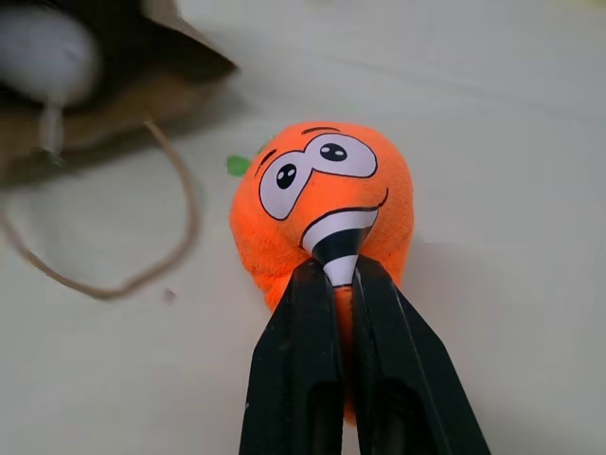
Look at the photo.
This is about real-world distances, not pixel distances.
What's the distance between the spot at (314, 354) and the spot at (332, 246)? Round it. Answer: around 3 centimetres
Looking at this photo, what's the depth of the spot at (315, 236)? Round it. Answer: around 10 centimetres
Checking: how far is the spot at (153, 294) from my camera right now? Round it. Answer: around 17 centimetres
